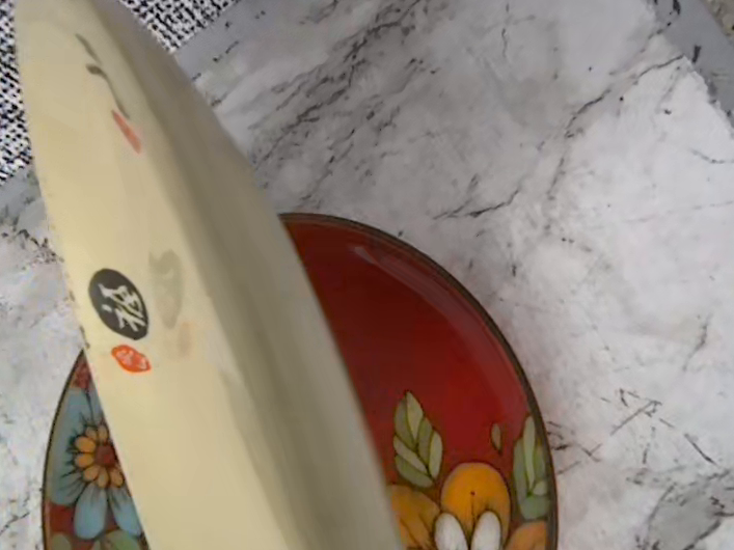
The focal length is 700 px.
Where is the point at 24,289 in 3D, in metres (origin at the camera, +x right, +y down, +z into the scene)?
(-0.132, 0.006, 0.284)

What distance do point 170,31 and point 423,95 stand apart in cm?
11.3

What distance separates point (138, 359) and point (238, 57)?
0.455 ft

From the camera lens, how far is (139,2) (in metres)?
0.274

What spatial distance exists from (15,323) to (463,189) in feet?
0.597

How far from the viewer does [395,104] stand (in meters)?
0.242

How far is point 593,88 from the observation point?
0.219 m

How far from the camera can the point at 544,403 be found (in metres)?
0.208

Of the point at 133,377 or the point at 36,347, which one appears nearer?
the point at 133,377

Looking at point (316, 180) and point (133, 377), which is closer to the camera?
point (133, 377)

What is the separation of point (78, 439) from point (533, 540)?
0.470 ft

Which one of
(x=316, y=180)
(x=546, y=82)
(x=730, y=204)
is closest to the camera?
(x=730, y=204)

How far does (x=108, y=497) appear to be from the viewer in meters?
0.220

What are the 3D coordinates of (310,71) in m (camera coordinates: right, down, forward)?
(-0.019, -0.068, 0.255)

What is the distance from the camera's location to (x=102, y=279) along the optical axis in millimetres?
163

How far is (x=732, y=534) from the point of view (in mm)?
185

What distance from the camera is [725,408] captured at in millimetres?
191

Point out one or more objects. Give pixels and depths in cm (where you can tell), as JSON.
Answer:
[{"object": "red plate", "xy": [422, 366], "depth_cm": 20.0}, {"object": "cream plate", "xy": [206, 366]}]
